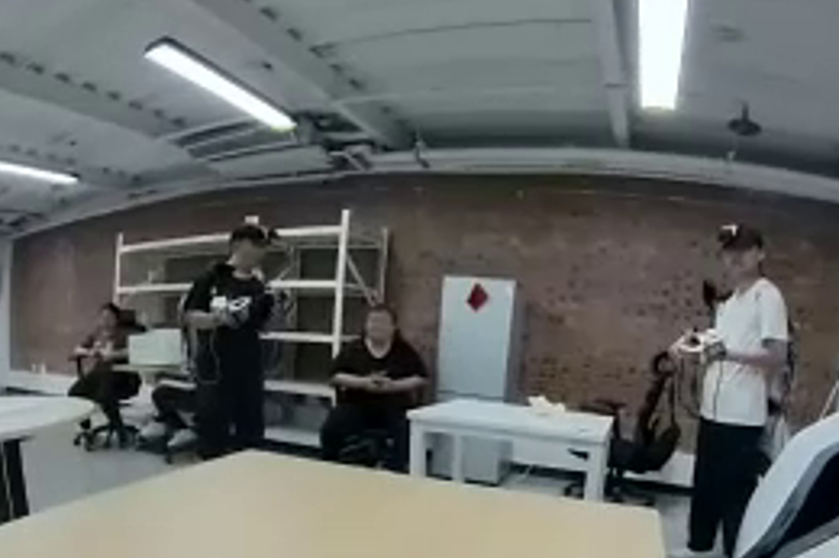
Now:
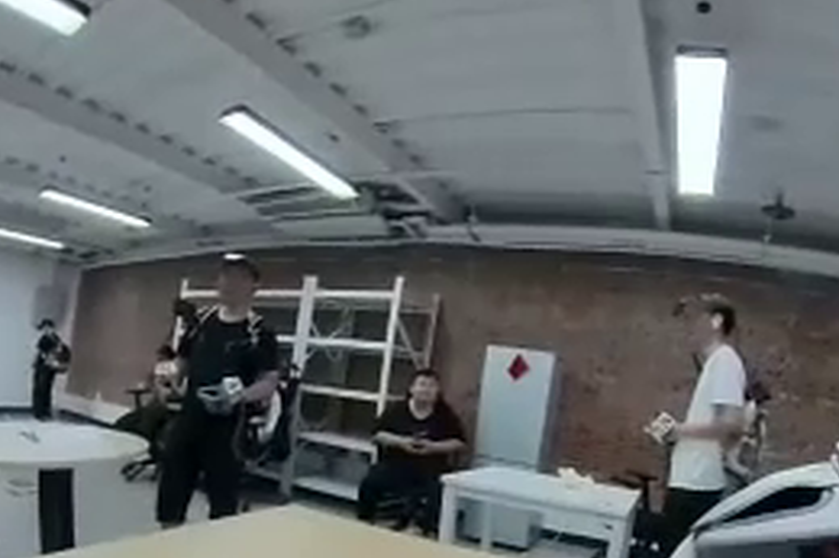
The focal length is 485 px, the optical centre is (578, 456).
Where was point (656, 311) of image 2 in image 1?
[618, 234]
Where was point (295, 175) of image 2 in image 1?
[228, 110]
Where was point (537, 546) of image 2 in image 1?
[509, 480]
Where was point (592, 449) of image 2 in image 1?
[558, 379]
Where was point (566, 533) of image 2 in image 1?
[537, 466]
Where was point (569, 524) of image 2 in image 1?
[541, 455]
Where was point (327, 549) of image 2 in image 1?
[292, 497]
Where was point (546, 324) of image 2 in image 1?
[504, 251]
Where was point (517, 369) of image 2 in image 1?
[477, 299]
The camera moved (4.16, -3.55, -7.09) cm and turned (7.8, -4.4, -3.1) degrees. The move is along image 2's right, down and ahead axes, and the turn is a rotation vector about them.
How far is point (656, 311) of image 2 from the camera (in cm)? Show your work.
Same point in image 1: (618, 234)
Lens distortion: too large to triangulate
Depth ~ 416.1 cm
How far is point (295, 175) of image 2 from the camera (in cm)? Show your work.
Same point in image 1: (228, 110)
Lens distortion: too large to triangulate
Depth ~ 377.6 cm
